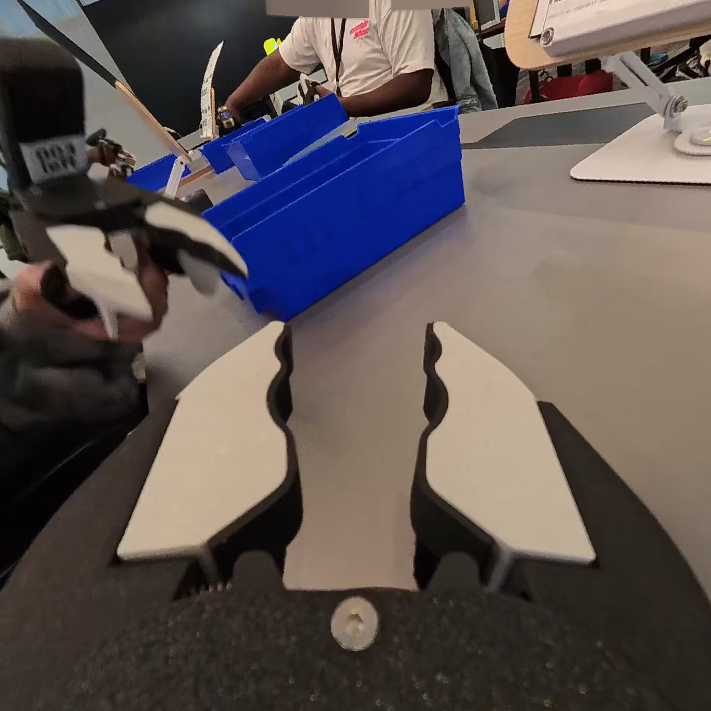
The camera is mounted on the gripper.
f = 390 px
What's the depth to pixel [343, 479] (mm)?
232 mm.
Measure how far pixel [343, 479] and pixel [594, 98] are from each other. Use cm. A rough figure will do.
69 cm.
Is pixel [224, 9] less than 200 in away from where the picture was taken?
Yes.
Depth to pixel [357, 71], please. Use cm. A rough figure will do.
128 cm.
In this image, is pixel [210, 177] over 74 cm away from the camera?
Yes.
